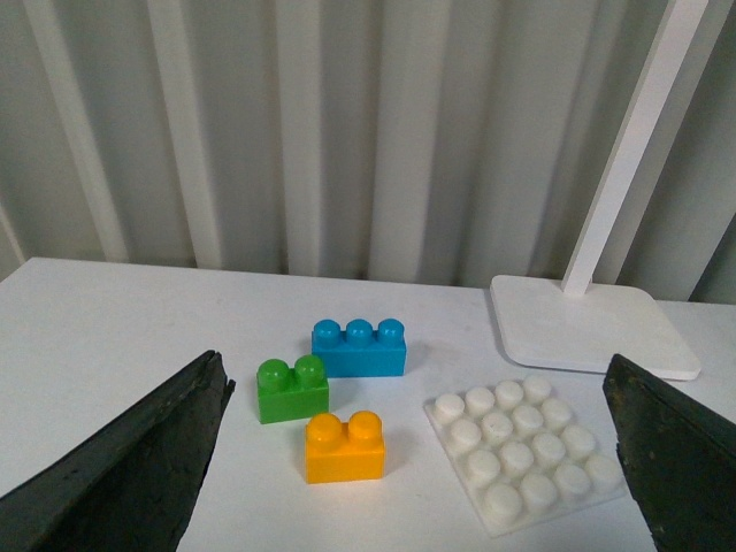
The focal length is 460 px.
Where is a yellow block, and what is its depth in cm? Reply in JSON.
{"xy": [340, 451], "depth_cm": 36.8}
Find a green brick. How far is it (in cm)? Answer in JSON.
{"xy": [292, 393], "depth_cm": 41.5}
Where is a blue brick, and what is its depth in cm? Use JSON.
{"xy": [357, 351], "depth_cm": 46.9}
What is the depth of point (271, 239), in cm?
71.2
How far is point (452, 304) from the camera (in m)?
0.627
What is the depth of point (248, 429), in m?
0.427
